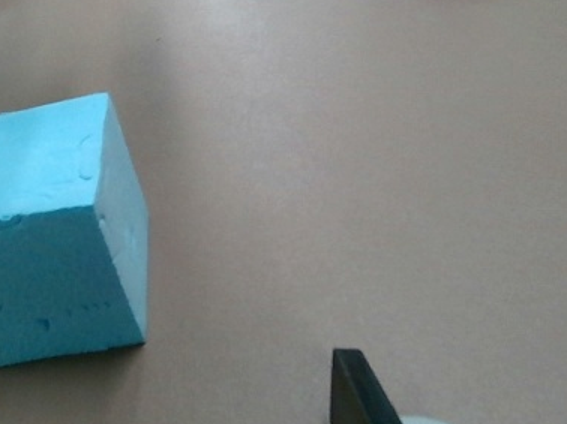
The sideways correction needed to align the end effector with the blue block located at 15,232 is 4 cm left.
